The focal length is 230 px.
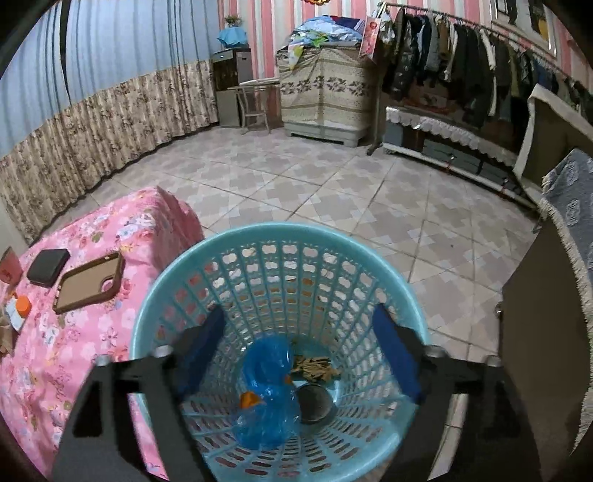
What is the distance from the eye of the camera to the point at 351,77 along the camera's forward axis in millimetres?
1366

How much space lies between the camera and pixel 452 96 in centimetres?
122.8

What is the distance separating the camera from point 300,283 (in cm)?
28.4

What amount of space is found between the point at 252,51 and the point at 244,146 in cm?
139.5

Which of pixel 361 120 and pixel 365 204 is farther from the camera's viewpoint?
pixel 361 120

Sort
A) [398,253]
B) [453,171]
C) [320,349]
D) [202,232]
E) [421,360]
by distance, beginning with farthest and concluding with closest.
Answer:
[453,171], [398,253], [202,232], [320,349], [421,360]

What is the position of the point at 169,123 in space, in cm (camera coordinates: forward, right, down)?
(207.6, -148.8, -139.2)

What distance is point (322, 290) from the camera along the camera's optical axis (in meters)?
0.28

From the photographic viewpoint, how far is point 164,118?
2.00 m

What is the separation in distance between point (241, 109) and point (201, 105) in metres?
0.58

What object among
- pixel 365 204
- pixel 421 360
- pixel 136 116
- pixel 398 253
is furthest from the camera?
pixel 136 116

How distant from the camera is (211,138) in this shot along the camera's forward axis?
216.4 cm

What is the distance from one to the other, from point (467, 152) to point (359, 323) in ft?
5.88

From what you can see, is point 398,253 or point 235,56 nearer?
point 398,253

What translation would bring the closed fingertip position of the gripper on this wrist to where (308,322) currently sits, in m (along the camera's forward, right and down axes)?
(0.201, 0.015, 0.083)

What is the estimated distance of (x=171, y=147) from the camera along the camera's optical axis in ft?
7.01

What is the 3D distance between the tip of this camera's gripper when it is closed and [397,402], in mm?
123

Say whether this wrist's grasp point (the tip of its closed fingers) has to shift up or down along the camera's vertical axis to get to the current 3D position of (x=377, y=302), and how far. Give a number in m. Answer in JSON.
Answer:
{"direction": "down", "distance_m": 0.022}

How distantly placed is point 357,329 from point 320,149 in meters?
1.72

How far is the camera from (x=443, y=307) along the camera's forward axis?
683 millimetres

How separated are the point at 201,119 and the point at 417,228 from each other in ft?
8.86

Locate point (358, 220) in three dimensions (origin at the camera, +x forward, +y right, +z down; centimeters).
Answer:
(104.4, 28.6, -10.6)

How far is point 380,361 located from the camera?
0.20 m

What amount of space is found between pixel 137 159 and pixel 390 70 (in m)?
2.69

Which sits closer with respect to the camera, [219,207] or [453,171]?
[219,207]

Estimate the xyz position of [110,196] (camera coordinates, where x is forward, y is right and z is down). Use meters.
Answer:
(1.423, -1.587, -0.396)

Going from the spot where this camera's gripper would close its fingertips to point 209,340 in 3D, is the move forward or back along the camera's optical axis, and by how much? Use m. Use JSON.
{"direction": "back", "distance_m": 0.045}
